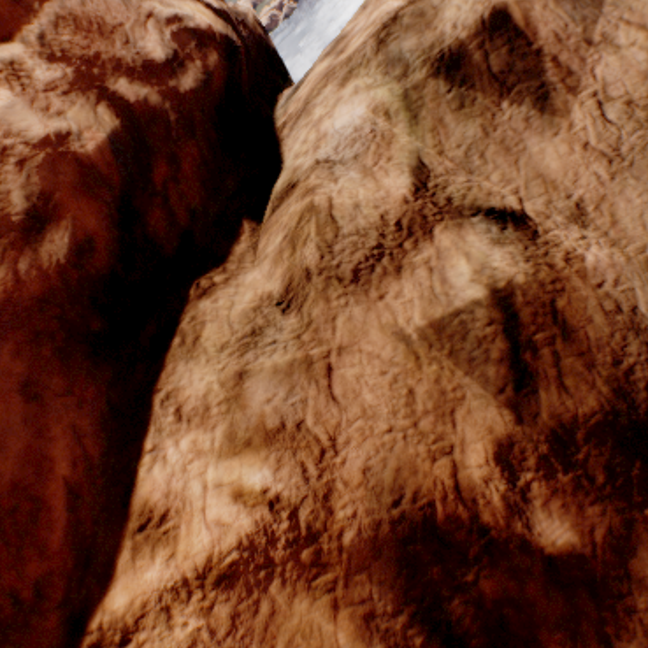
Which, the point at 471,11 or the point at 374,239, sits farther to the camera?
the point at 471,11

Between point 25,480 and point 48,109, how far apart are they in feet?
6.92

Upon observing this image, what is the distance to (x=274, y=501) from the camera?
9.45 ft

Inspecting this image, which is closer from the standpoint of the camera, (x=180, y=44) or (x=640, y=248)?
(x=640, y=248)

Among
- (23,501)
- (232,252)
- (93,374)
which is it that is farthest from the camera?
(232,252)

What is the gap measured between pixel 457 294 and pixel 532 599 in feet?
4.87

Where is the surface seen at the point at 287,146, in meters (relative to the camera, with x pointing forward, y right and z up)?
(4.68, -0.32, 1.55)

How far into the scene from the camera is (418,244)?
3.47m

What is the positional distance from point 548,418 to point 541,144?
1.80 m

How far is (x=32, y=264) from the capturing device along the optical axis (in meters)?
2.80

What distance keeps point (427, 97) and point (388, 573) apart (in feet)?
10.3

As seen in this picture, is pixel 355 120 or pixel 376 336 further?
pixel 355 120

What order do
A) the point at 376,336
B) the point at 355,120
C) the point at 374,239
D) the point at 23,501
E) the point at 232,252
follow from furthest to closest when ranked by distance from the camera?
the point at 355,120 → the point at 232,252 → the point at 374,239 → the point at 376,336 → the point at 23,501

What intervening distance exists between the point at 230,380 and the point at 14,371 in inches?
42.7

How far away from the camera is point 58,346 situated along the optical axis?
2.78m

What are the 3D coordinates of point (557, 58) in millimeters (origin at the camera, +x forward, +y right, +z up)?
(3759, 1597, 1831)

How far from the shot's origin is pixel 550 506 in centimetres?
296

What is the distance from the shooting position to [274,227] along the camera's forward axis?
12.8ft

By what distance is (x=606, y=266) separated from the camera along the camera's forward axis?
10.8ft

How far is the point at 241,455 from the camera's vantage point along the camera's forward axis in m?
2.96

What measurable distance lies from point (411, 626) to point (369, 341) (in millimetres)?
1331

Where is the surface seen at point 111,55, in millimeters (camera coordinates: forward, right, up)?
(3710, -1532, 1938)

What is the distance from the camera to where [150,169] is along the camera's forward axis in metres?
3.62
